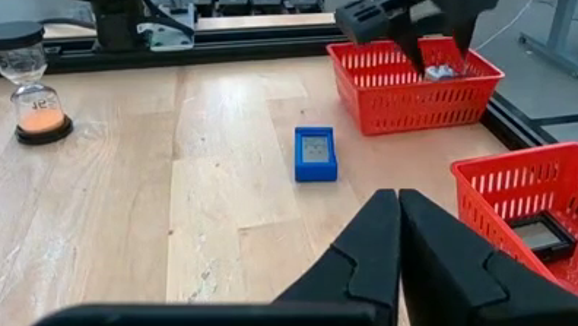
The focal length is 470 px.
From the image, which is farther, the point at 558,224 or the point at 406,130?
the point at 406,130

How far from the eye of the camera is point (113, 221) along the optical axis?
0.361 metres

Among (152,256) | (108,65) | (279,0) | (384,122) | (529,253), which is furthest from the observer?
(279,0)

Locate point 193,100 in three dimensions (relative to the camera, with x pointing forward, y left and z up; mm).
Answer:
(519, 100, 68)

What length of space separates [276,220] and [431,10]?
234mm

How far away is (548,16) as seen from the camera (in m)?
3.173

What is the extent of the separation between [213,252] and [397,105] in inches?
8.12

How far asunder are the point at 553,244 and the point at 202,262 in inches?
9.10

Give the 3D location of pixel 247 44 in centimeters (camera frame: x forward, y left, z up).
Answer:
(60.1, 5.1, 15.0)

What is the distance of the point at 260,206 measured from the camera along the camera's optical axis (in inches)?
14.49

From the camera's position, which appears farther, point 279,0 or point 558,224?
point 279,0

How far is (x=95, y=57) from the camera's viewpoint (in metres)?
0.579

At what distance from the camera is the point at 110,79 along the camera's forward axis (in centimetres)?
56.5

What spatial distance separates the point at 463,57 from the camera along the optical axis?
18.62 inches

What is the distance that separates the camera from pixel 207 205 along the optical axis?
372mm

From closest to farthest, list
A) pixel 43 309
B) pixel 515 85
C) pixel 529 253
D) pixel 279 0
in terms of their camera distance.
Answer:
pixel 529 253 < pixel 43 309 < pixel 279 0 < pixel 515 85

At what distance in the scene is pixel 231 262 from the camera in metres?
0.323

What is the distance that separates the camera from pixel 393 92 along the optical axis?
413 millimetres

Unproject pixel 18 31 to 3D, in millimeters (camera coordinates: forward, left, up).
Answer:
(410, 220, 109)

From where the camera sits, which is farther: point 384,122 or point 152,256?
point 384,122

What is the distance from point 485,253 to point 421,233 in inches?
0.50

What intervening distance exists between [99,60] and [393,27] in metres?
0.355

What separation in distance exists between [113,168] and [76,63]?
225 millimetres
